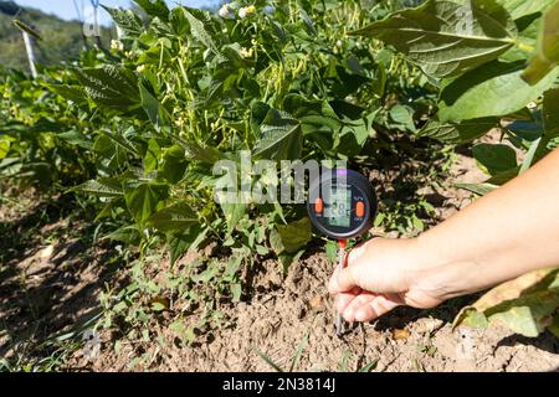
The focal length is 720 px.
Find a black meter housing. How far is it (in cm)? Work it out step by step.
Position in the image: (342, 204)
Opposite edges: (321, 175), (362, 233)
Apparent span = sqrt((362 - 321)^2 + (233 - 175)^2) = 71 px
Physical span ≈ 6.6 cm
Distance = focal length * physical span / apparent span = 720 * 6.6 / 71 = 66.9 cm
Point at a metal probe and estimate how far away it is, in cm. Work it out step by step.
Position in the image: (339, 271)
Opposite edges: (339, 336), (342, 240)
Apparent span = sqrt((342 - 339)^2 + (336 - 240)^2) = 96 px
Physical span ≈ 9.7 cm
Distance = focal length * physical span / apparent span = 720 * 9.7 / 96 = 72.7 cm
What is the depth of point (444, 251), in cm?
54.8
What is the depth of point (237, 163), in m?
0.71
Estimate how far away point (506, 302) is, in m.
0.51
